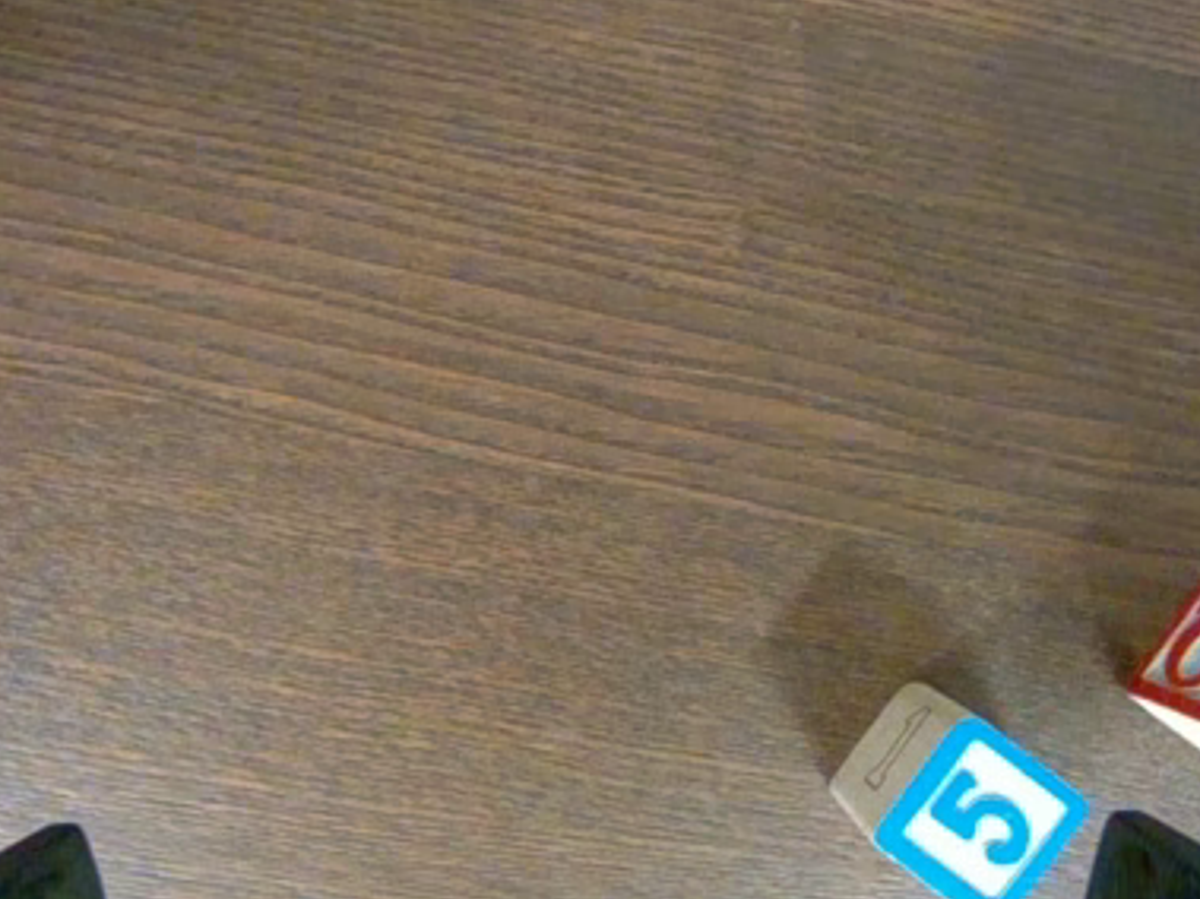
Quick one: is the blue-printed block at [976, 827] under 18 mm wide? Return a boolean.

False

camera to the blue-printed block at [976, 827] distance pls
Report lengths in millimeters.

186 mm

